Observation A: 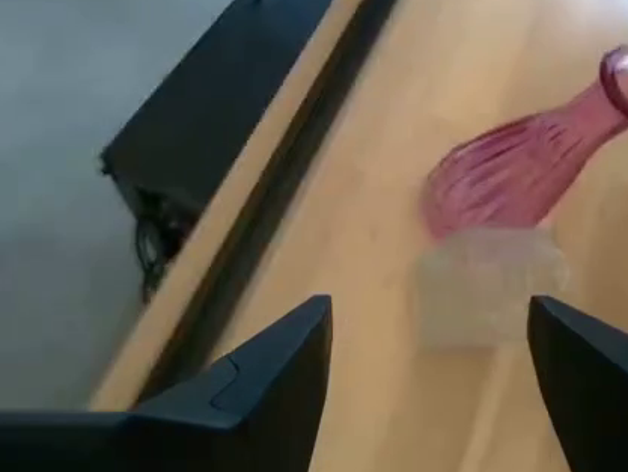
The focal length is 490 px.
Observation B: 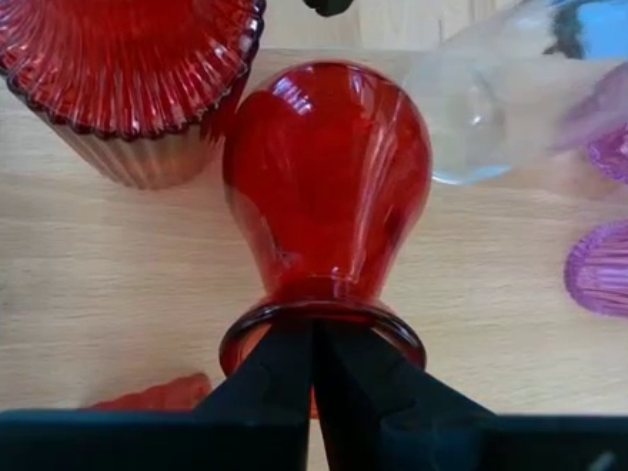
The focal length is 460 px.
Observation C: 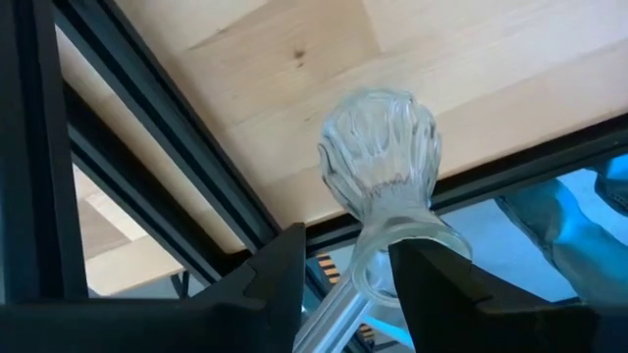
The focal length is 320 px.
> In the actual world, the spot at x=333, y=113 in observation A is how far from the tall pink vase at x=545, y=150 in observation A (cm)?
13.6 cm
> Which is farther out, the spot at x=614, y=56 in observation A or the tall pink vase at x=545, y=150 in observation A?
the tall pink vase at x=545, y=150 in observation A
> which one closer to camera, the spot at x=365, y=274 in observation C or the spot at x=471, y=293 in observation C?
the spot at x=471, y=293 in observation C
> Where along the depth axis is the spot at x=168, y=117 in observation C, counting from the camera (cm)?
16.3 cm
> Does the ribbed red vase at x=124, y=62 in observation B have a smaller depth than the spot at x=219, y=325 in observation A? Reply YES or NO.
YES
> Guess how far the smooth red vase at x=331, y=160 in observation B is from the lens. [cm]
10.9 cm
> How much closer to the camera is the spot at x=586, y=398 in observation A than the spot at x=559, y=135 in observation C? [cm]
11.4 cm
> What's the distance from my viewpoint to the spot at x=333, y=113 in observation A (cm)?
29.9 cm
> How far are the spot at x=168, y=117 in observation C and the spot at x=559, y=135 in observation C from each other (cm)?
22.5 cm
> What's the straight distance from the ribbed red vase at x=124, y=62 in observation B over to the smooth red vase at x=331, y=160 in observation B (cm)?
4.9 cm
